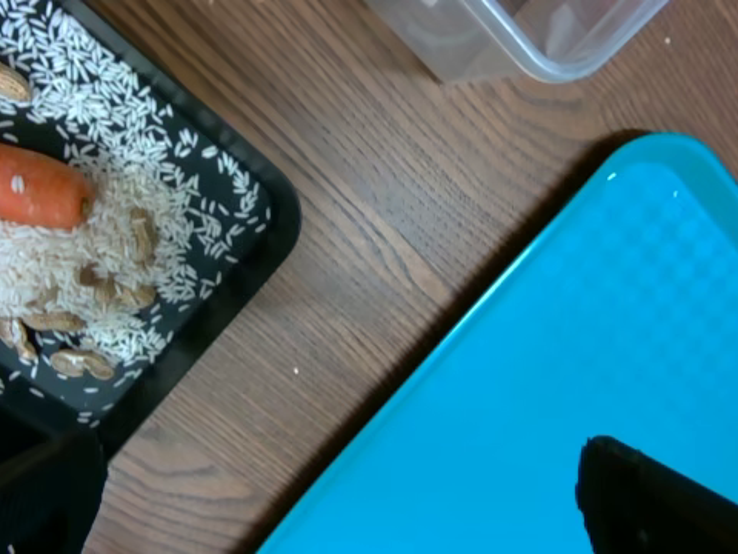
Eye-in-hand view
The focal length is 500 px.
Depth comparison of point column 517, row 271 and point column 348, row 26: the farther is point column 517, row 271.
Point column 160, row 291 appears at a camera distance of 24cm.
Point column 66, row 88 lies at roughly 21cm from the camera.
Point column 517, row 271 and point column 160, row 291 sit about 19cm from each other.
